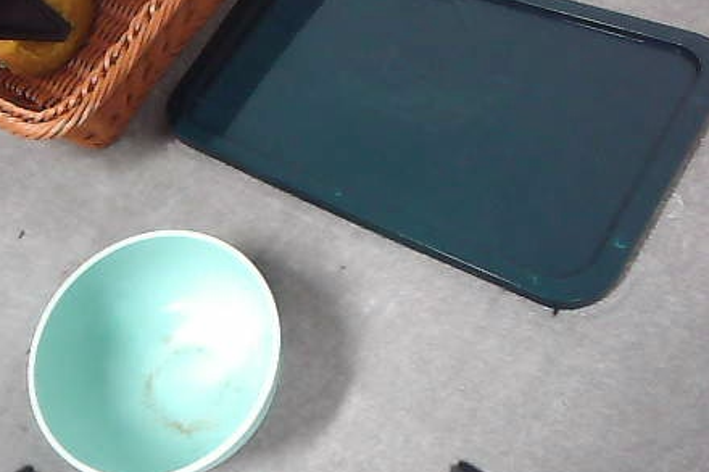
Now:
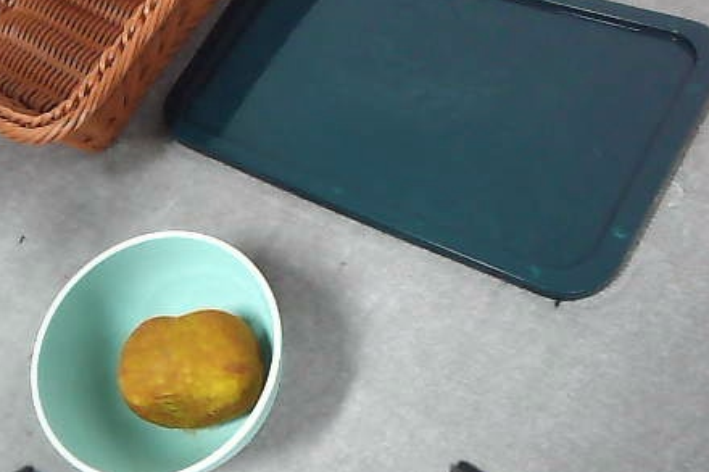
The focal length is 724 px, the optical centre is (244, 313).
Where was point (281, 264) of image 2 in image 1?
[280, 266]
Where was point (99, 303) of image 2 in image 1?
[97, 301]
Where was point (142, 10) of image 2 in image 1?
[148, 8]
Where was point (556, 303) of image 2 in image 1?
[554, 312]
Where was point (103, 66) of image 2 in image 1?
[108, 64]
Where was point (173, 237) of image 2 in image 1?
[173, 236]
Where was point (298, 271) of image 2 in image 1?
[298, 273]
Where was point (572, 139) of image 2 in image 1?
[574, 148]
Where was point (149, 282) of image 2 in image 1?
[148, 281]
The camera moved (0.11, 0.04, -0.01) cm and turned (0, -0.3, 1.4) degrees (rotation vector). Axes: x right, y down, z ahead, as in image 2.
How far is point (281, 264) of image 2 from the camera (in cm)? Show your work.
Match in image 1: (280, 266)
Lens distortion: small
With the camera's turn undone = (280, 266) rotated by (0, 0.3, -1.4) degrees = (283, 265)
Disparity in x = 283 - 281 = 2 px, too small to triangulate
Depth by eye ≈ 38.9 cm
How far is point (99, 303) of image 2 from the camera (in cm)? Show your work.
Match in image 1: (97, 301)
Lens distortion: small
With the camera's turn undone = (97, 301) rotated by (0, 0.3, -1.4) degrees = (101, 305)
Disparity in x = 101 - 99 = 2 px, too small to triangulate
Depth by eye ≈ 35.9 cm
